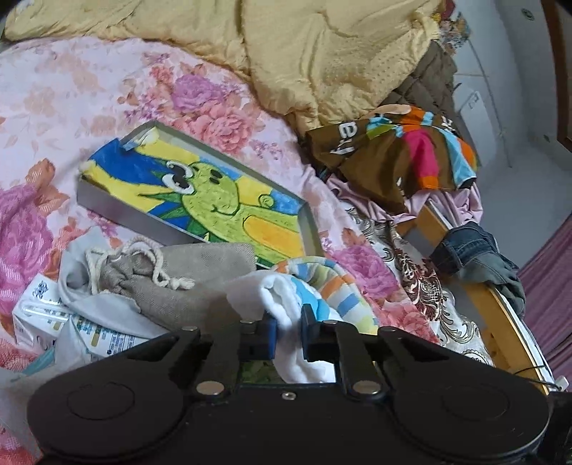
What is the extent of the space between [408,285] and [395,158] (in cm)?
31.4

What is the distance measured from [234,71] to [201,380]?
72.0cm

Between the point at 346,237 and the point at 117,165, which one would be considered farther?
the point at 346,237

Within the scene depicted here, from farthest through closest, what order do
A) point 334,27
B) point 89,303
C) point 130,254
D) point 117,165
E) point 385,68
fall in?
point 334,27 > point 385,68 > point 117,165 > point 130,254 > point 89,303

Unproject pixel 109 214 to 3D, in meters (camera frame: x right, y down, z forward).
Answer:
(-0.198, -0.036, 0.245)

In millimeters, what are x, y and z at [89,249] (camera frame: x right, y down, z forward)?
(-185, 3, 198)

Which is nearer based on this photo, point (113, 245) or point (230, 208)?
point (113, 245)

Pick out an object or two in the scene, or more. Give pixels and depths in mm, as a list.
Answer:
- white sock (286, 304): 130 mm
- dinosaur tray (125, 211): 247 mm

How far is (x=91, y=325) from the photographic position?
144 mm

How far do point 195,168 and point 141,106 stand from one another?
0.566 ft

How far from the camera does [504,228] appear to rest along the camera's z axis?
2120mm

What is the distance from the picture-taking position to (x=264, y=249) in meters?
0.396

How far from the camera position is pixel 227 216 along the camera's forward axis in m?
0.399

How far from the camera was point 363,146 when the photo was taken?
2.121 ft

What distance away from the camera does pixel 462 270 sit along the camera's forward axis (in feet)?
1.596

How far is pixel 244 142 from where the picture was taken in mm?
570

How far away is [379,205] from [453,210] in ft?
0.781

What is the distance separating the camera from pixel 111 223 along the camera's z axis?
0.249 meters
